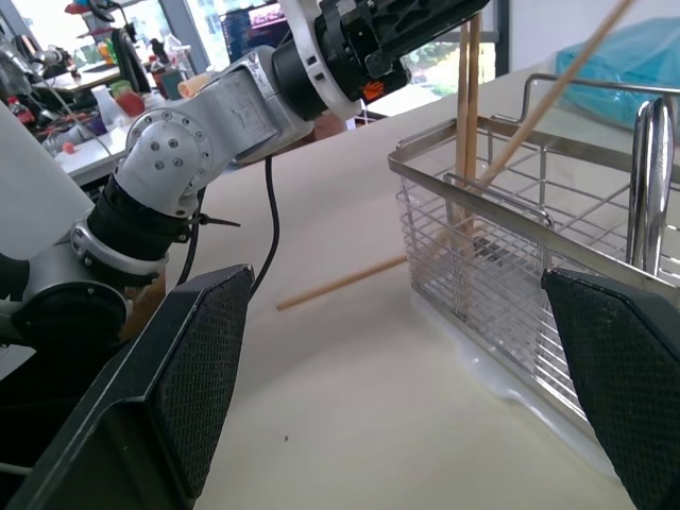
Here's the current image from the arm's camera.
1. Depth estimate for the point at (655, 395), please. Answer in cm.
Around 6.5 cm.
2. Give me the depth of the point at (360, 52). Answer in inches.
About 9.0 in from the camera.
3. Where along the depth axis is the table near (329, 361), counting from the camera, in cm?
Its depth is about 33.0 cm.
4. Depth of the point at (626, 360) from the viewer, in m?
I'd say 0.071 m.
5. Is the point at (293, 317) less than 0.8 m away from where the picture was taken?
Yes.
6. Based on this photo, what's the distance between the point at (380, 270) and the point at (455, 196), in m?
That's roughly 0.177 m.
